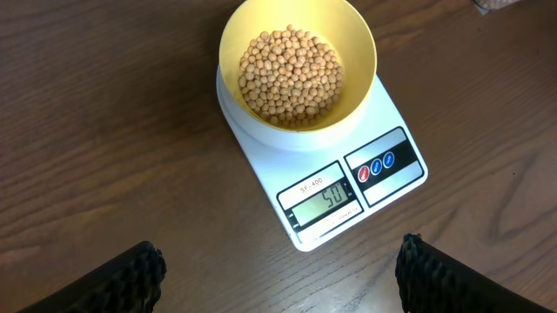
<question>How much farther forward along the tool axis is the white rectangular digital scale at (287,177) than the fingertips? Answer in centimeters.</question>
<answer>15.3 cm along the approach axis.</answer>
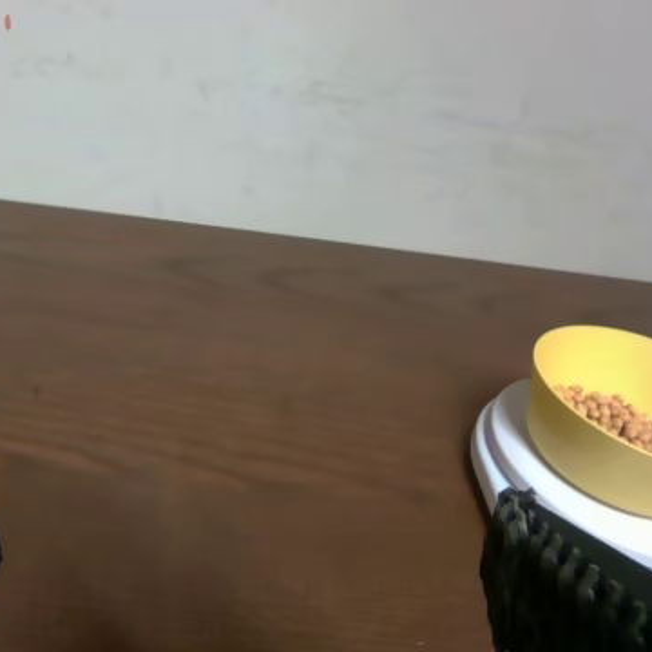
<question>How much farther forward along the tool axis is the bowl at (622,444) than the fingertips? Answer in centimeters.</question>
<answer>14.2 cm along the approach axis.</answer>
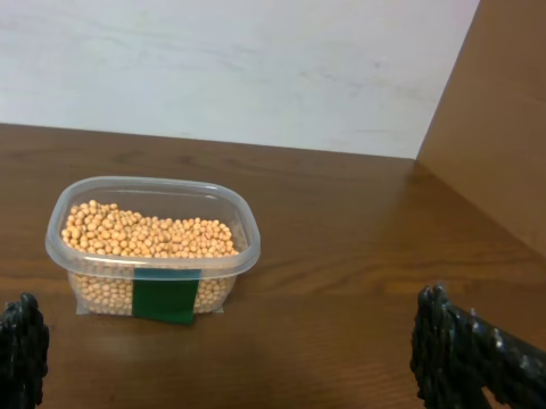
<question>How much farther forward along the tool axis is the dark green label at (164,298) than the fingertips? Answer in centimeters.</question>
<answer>14.9 cm along the approach axis.</answer>
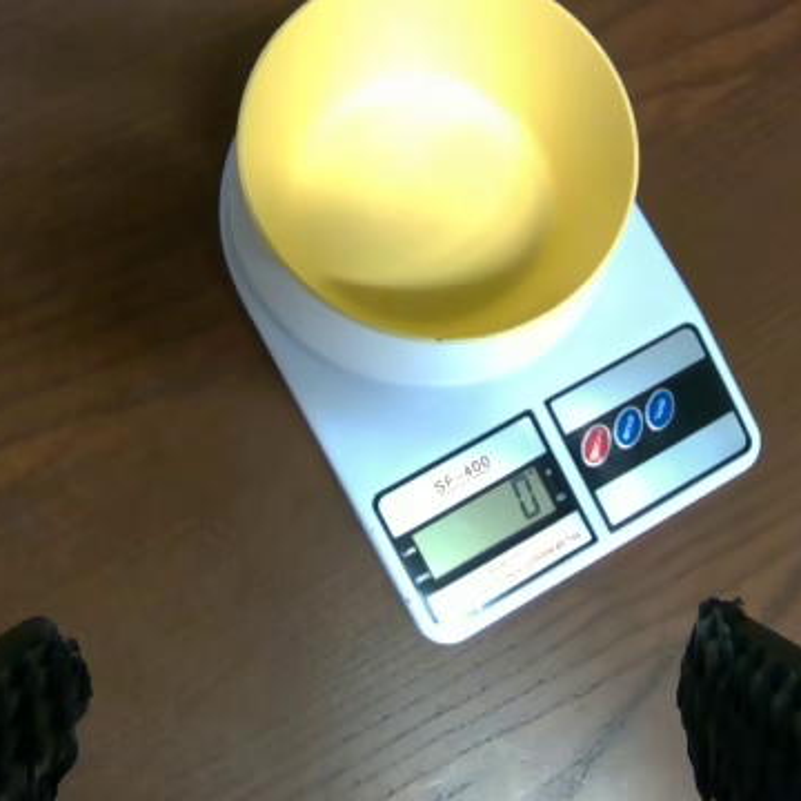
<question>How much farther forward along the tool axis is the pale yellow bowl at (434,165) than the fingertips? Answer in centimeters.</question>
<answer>19.4 cm along the approach axis.</answer>
